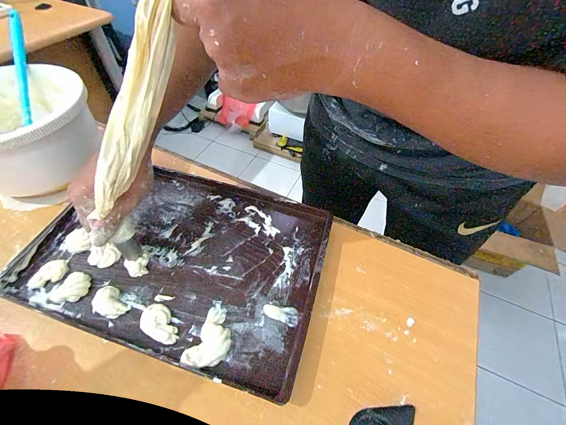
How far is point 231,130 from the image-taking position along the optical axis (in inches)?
62.78

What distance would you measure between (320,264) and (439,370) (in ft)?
0.560

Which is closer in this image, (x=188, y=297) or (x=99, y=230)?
(x=99, y=230)

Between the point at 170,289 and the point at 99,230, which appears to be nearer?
the point at 99,230

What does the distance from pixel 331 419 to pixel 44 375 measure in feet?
0.985

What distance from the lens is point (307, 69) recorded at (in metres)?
0.182

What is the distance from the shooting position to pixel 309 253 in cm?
37.5

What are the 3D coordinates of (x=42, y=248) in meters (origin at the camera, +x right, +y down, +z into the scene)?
(-0.321, 0.047, 0.363)

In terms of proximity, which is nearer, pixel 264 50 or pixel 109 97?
pixel 264 50

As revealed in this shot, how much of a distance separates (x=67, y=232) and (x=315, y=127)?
43.2 centimetres

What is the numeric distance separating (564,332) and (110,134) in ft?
5.229

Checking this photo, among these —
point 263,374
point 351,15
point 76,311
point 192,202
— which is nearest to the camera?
point 351,15

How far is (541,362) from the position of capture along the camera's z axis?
105.4 cm

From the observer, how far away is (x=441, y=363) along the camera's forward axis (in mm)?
307

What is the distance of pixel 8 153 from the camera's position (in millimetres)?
329

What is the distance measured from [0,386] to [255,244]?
294mm

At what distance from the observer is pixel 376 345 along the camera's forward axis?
1.037ft

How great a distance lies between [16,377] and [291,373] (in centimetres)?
28.4

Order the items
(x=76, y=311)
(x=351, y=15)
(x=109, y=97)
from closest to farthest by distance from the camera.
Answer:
1. (x=351, y=15)
2. (x=76, y=311)
3. (x=109, y=97)

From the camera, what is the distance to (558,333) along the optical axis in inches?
41.66

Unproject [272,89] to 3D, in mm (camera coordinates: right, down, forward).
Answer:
(-8, -93, 198)

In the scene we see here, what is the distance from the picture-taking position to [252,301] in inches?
13.16

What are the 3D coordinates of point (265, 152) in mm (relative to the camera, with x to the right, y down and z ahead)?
(-103, -352, 1564)
